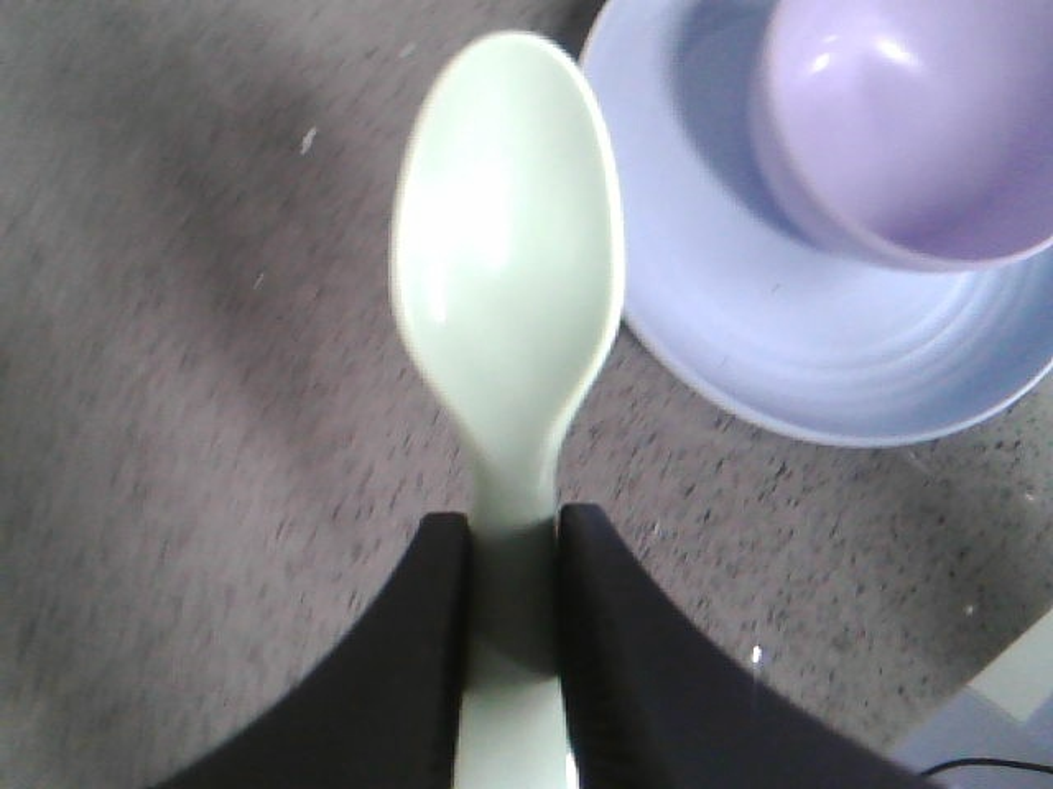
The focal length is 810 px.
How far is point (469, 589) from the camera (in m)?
0.106
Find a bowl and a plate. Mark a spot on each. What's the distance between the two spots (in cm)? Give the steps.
Bowl: pixel (900, 114), depth ≈ 33.4 cm
Plate: pixel (828, 349), depth ≈ 31.7 cm
Difference across the image ≈ 10.3 cm
Depth difference = 33.4 − 31.7 = 1.7 cm
Total distance = √(difference across the image² + depth difference²) = √(10.3² + 1.7²) = 10.4 cm
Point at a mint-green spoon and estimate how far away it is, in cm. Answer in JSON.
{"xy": [505, 237], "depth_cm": 13.4}
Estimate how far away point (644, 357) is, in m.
0.316
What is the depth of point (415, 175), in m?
0.136
